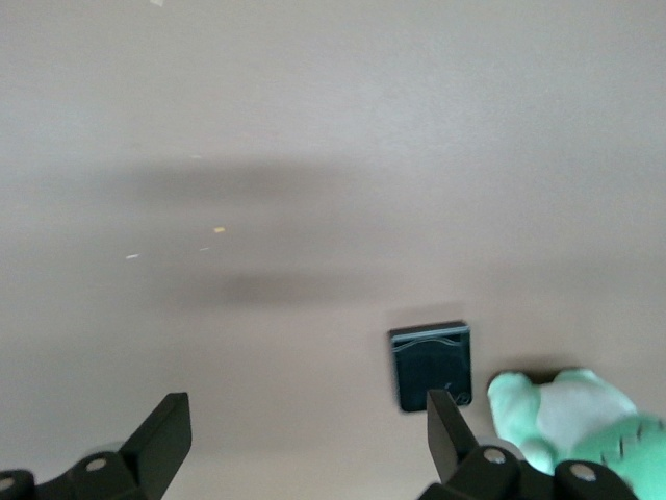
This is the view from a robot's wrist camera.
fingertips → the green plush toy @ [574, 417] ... 24.5 cm.
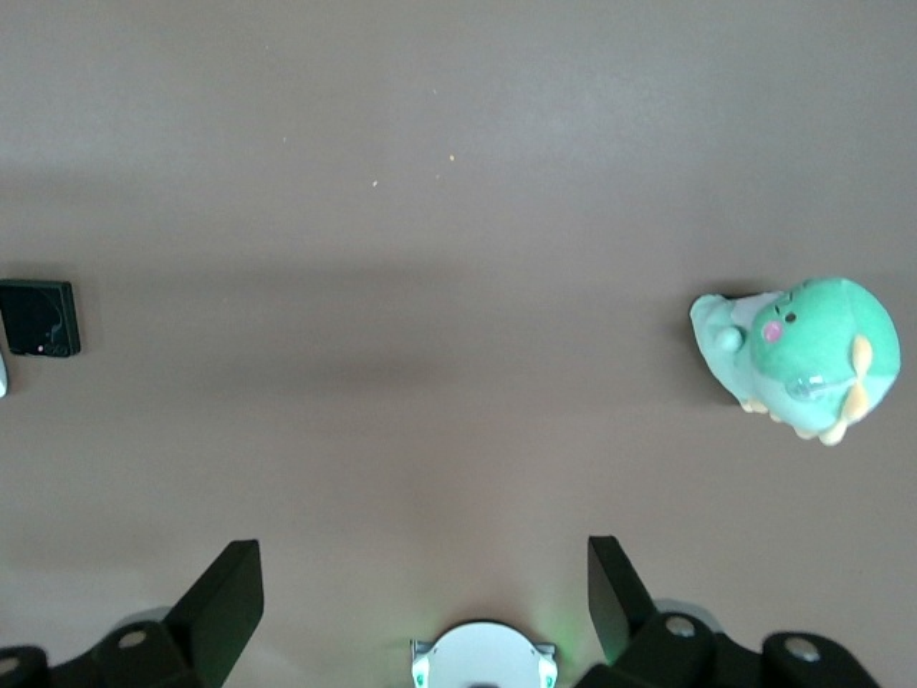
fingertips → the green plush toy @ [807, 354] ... 38.4 cm.
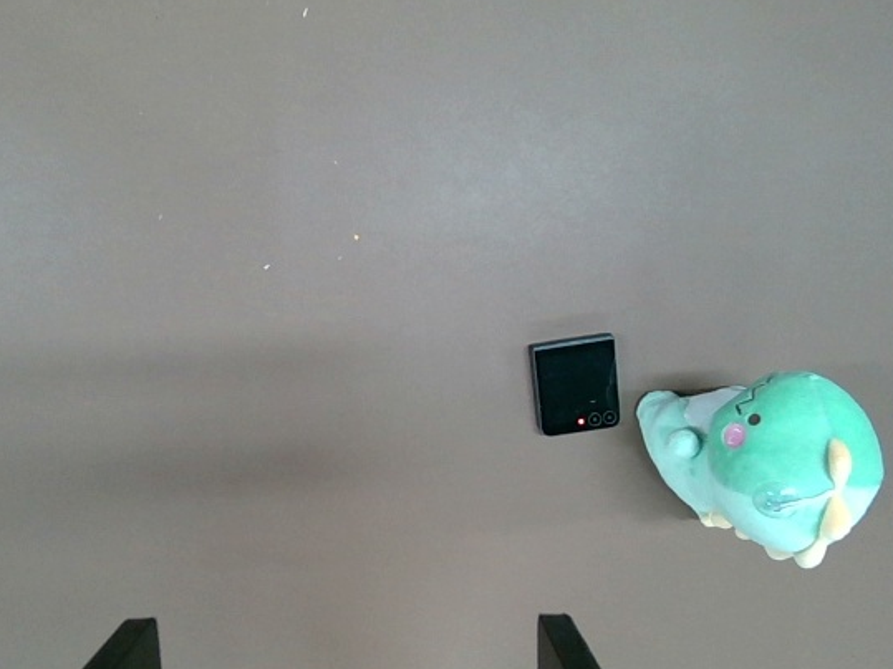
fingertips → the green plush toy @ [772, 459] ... 36.6 cm.
